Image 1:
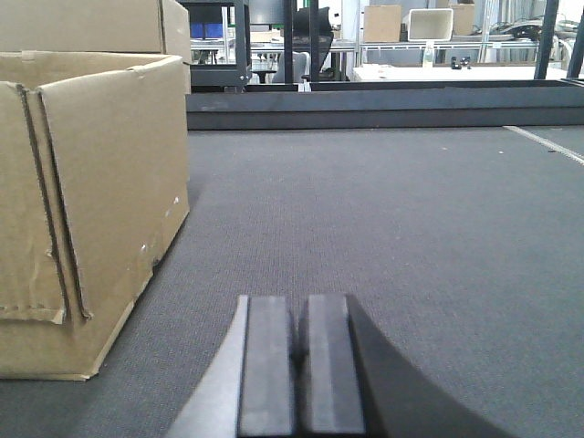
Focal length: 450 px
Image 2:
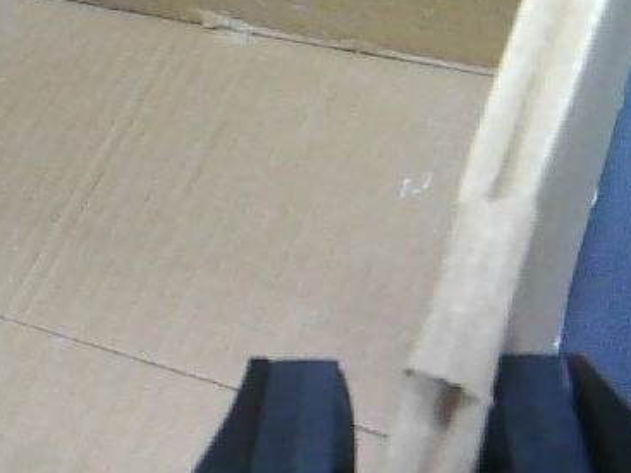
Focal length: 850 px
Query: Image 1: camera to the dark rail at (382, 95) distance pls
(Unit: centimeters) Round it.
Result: 96 cm
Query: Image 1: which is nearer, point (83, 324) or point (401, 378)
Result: point (401, 378)
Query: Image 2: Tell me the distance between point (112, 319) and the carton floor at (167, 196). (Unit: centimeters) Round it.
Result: 5 cm
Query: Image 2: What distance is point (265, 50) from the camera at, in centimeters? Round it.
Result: 37 cm
